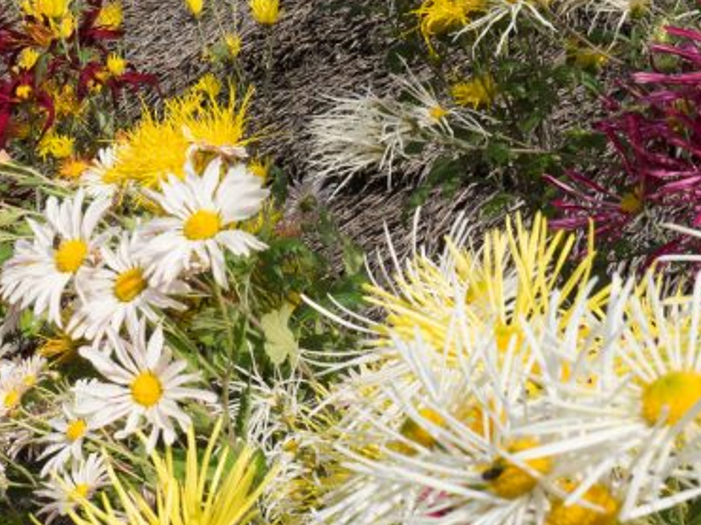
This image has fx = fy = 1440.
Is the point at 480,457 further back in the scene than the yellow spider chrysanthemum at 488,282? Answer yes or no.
No.
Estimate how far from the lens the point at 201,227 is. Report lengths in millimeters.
Approximately 895 mm.
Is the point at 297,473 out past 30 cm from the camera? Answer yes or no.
Yes.
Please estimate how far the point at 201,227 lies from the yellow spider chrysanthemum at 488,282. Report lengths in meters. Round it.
Approximately 0.27 m.
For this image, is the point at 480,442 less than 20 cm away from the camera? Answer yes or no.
No.
